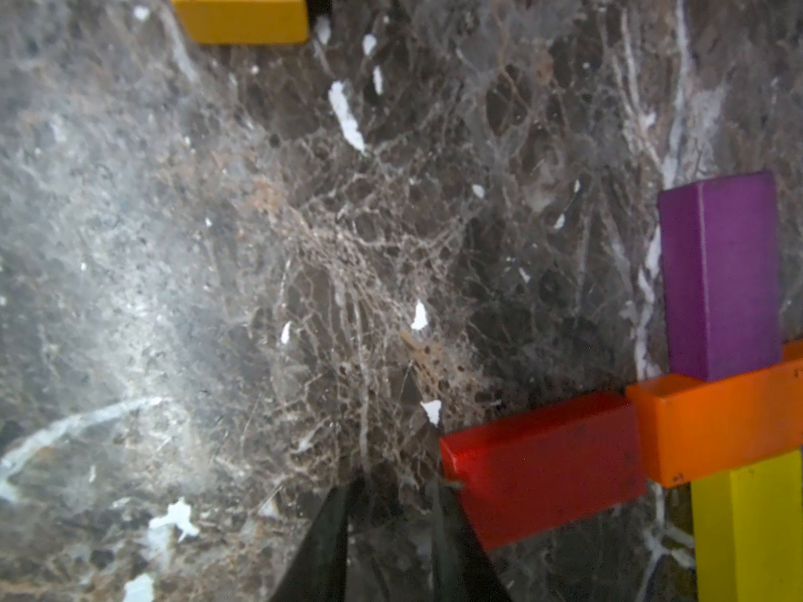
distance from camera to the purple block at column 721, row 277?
Approx. 4.2 inches.
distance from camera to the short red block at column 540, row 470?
Approx. 3.9 inches.
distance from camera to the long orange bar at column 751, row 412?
Approx. 4.4 inches.
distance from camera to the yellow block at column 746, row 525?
Approx. 4.5 inches.
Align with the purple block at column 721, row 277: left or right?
Right.
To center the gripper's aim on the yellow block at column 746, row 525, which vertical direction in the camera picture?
Down.
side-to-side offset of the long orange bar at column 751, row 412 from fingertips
4.8 inches right.
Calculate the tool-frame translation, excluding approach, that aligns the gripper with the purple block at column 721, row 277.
4.1 inches right, 1.9 inches up.
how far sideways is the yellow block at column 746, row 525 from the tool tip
4.8 inches right.
